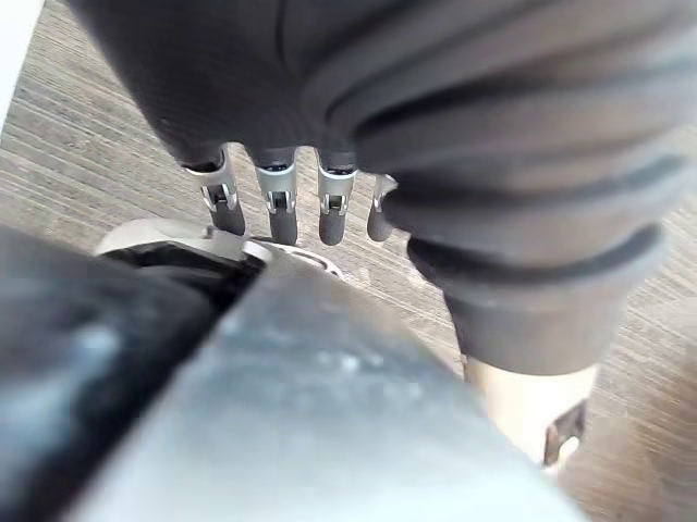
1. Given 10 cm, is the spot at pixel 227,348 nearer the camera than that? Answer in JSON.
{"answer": true}
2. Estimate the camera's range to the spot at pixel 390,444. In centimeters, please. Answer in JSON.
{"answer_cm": 6.0}
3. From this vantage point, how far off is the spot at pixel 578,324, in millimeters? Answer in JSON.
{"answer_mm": 65}
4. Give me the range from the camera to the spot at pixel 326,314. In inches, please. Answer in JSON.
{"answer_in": 3.3}
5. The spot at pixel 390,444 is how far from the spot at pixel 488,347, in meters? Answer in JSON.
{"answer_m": 0.028}
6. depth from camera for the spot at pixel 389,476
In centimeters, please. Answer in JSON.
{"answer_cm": 5.5}
